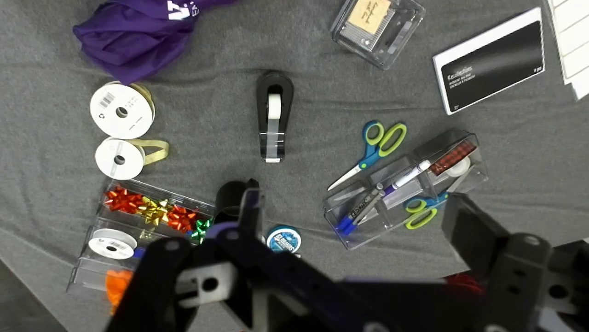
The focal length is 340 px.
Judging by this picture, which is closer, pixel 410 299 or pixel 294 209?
pixel 410 299

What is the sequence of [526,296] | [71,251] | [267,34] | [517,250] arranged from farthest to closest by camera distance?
[71,251] → [267,34] → [517,250] → [526,296]

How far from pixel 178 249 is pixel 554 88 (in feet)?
2.690

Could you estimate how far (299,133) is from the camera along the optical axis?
665 millimetres

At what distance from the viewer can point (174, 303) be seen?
90 millimetres

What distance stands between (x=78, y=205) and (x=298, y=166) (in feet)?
1.486

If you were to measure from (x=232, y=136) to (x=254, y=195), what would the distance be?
521mm

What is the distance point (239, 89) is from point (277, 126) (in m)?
0.097

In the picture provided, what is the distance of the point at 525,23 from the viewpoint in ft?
1.976

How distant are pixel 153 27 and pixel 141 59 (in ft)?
0.169

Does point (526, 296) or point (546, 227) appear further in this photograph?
point (546, 227)

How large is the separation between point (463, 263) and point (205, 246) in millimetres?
947

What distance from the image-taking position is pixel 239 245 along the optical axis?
0.109 meters

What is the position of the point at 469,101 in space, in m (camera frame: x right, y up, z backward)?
(0.343, 0.130, -0.665)

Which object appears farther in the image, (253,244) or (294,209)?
(294,209)

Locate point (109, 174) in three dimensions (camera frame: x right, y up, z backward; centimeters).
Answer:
(-35.1, -1.3, -63.9)

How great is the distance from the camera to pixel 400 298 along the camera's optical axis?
0.294 feet

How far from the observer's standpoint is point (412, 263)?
0.883m

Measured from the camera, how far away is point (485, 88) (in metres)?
0.656

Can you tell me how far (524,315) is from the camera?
74 millimetres

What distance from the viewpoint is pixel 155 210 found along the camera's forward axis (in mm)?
684

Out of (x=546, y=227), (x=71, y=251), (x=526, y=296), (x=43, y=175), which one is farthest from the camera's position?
(x=546, y=227)

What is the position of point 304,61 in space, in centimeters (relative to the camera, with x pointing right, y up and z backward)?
(1.6, 18.8, -59.7)
